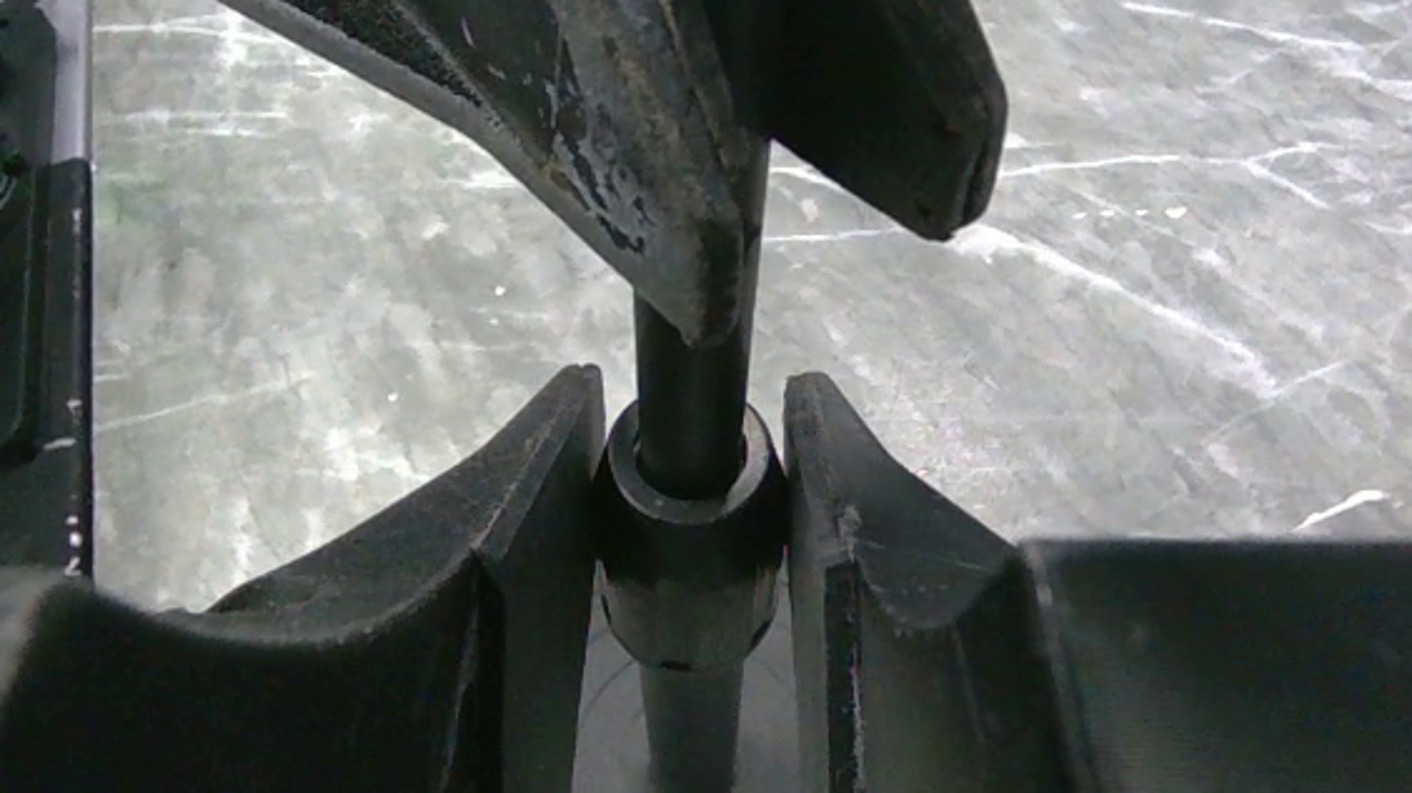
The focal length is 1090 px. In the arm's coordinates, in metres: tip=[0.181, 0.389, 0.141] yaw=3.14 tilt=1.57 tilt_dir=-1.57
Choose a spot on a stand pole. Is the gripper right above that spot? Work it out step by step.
Stand pole: at (689, 378)
Going straight down, the gripper lands at: (735, 703)
Gap right in the image: about 0.001 m
Gap up in the image: about -0.022 m, after correcting for the viewing angle (in raw pixels, the point is above the landing spot)
Image right, in the arm's axes = (cos(yaw), sin(yaw)) = (cos(3.14), sin(3.14)) = (-1.000, 0.002)
Image up, in the arm's axes = (-sin(yaw), cos(yaw)) = (-0.002, -1.000)
Move = gap right * image right + gap up * image up = 0.001 * (-1.000, 0.002) + (-0.022) * (-0.002, -1.000) = (-0.001, 0.022) m
Goal = tip + move = (0.181, 0.389) + (-0.001, 0.022) = (0.180, 0.411) m
Distance to move = sqrt((-0.001)^2 + 0.022^2) = 0.022 m
Lined up (within 0.02 m)? 0.022 >= 0.02, so no
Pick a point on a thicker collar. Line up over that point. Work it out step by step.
Thicker collar: at (689, 476)
Going straight down, the gripper lands at: (735, 703)
Gap right in the image: about 0.000 m
Gap up in the image: about -0.024 m, after correcting for the viewing angle (in raw pixels, the point is above the landing spot)
Image right, in the arm's axes = (cos(yaw), sin(yaw)) = (cos(3.14), sin(3.14)) = (-1.000, 0.002)
Image up, in the arm's axes = (-sin(yaw), cos(yaw)) = (-0.002, -1.000)
Move = gap right * image right + gap up * image up = 0.000 * (-1.000, 0.002) + (-0.024) * (-0.002, -1.000) = (0.000, 0.024) m
Goal = tip + move = (0.181, 0.389) + (0.000, 0.024) = (0.181, 0.413) m
Distance to move = sqrt(0.000^2 + 0.024^2) = 0.024 m
Lined up to begin with (within 0.02 m)? 0.024 >= 0.02, so no
